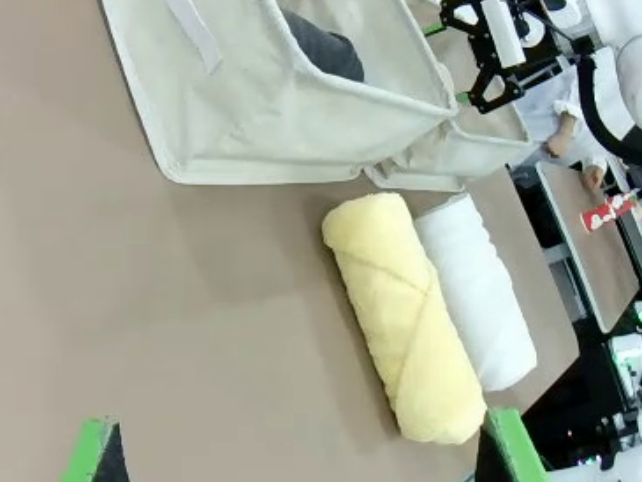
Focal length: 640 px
[request] Tell me the distance between the white towel at pixel (479, 287) and the yellow towel at pixel (400, 317). Give it in cm.
[reply] 17.0
[request] how far away is the spot at (2, 298) from the spot at (196, 116)
Give it in cm.
[reply] 18.9
[request] Which has the lower depth value, the white towel at pixel (479, 287) or the yellow towel at pixel (400, 317)?
[reply] yellow towel
[request] how far away is the spot at (271, 210) from the camera in this shot
Give it in cm.
[reply] 53.4
